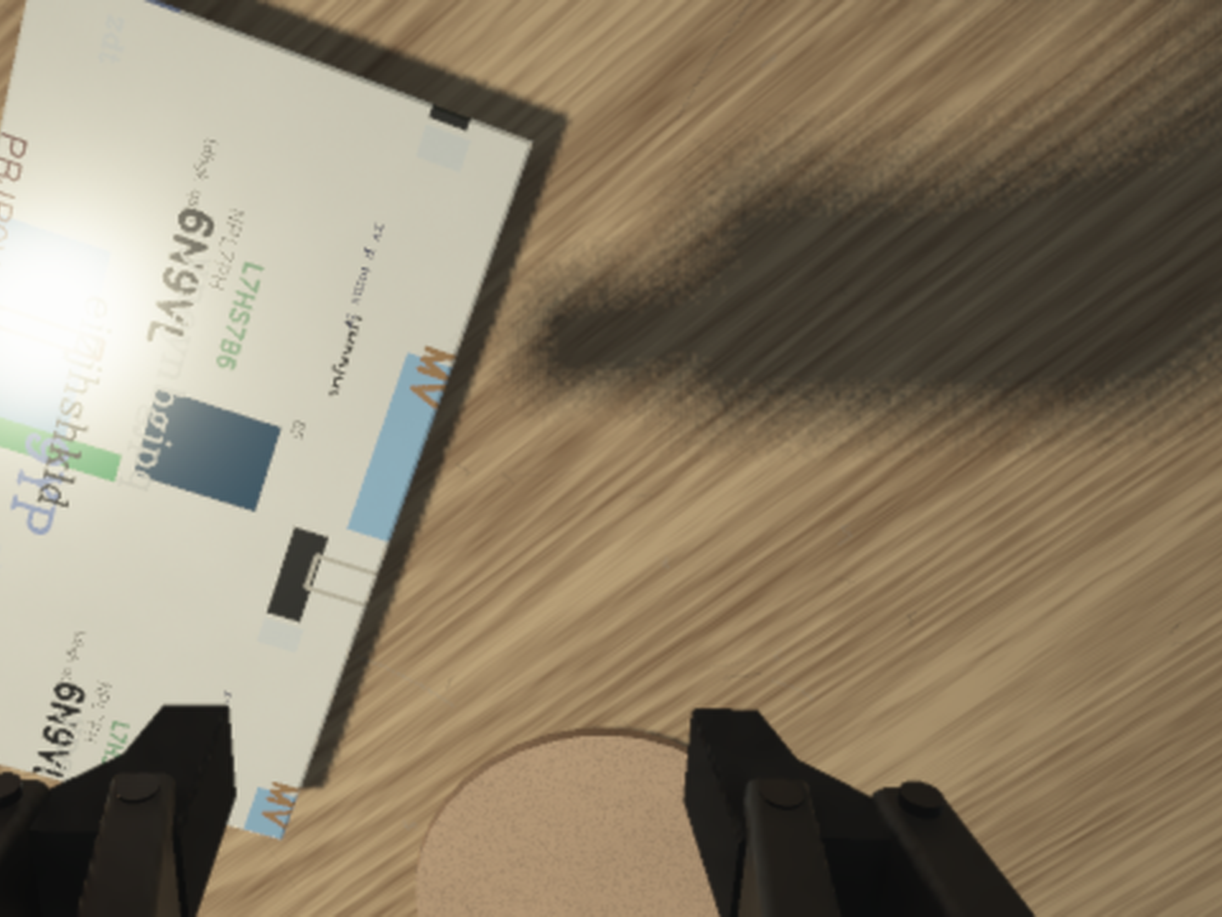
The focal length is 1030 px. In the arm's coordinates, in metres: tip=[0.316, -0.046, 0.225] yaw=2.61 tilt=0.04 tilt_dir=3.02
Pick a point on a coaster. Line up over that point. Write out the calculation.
Coaster: at (566, 834)
Going straight down, the gripper lands at: (443, 442)
Error right in the image: about 0.035 m
Error up in the image: about -0.116 m
Image right, in the arm's axes = (cos(yaw), sin(yaw)) = (cos(2.61), sin(2.61)) = (-0.862, 0.507)
Image up, in the arm's axes = (-sin(yaw), cos(yaw)) = (-0.507, -0.862)
Move = error right * image right + error up * image up = 0.035 * (-0.862, 0.507) + (-0.116) * (-0.507, -0.862) = (0.029, 0.118) m
New position = tip + move = (0.316, -0.046) + (0.029, 0.118) = (0.345, 0.072) m
Distance to move = sqrt(0.029^2 + 0.118^2) = 0.122 m
Already lined up (within 0.02 m)? 0.122 >= 0.02, so no
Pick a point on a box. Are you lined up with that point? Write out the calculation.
Box: at (184, 393)
Going straight down, the gripper lands at: (443, 442)
Error right in the image: about -0.059 m
Error up in the image: about 0.019 m
Image right, in the arm's axes = (cos(yaw), sin(yaw)) = (cos(2.61), sin(2.61)) = (-0.862, 0.507)
Image up, in the arm's axes = (-sin(yaw), cos(yaw)) = (-0.507, -0.862)
Move = error right * image right + error up * image up = -0.059 * (-0.862, 0.507) + 0.019 * (-0.507, -0.862) = (0.041, -0.046) m
New position = tip + move = (0.316, -0.046) + (0.041, -0.046) = (0.357, -0.092) m
Distance to move = sqrt(0.041^2 + (-0.046)^2) = 0.062 m
Lined up (within 0.02 m)? 0.062 >= 0.02, so no
